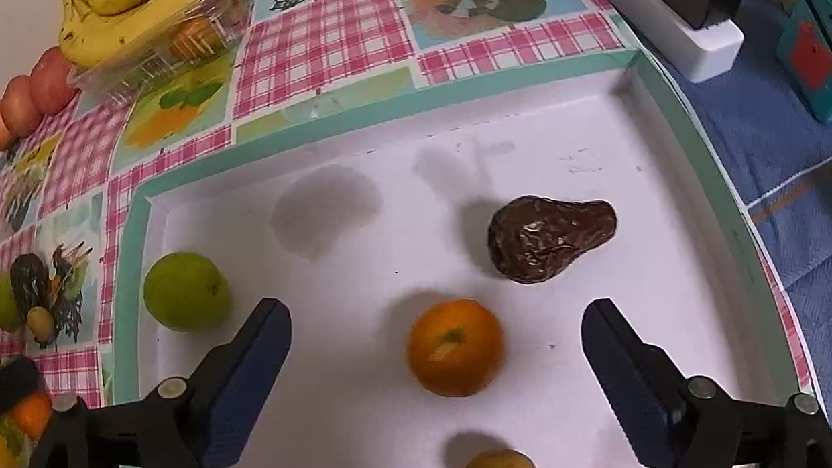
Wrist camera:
Q1. If a finger tracing straight across the picture must touch the green apple before the dark wrinkled avocado, does it start from the right or left?
A1. left

Q2. To touch the dark wrinkled avocado and then the green apple, should the gripper travel to the right or left?
A2. left

Q3. If air were blown at the white tray at [570, 135] from the photo's middle outward, which way would the white tray at [570, 135] be pushed, left or right?
A3. right

